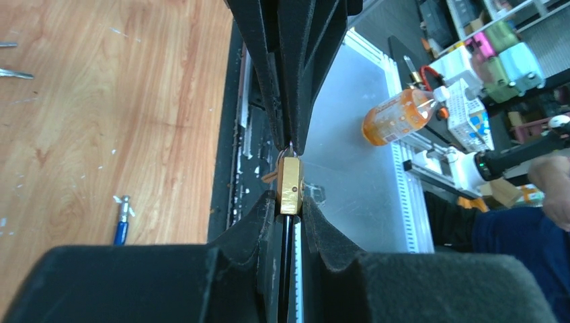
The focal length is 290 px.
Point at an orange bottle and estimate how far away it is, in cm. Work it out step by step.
Pixel: (400, 116)
Edges: (364, 136), (447, 89)
Size in the image = √((447 - 364)² + (136 - 89)²) = 95 px
Physical size ≈ 21.0 cm
Distance = focal length · physical size / size in the image = 290 · 21.0 / 95 = 64.1 cm
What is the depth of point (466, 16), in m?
3.980
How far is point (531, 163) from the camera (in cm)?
77.6
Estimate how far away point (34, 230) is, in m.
0.296
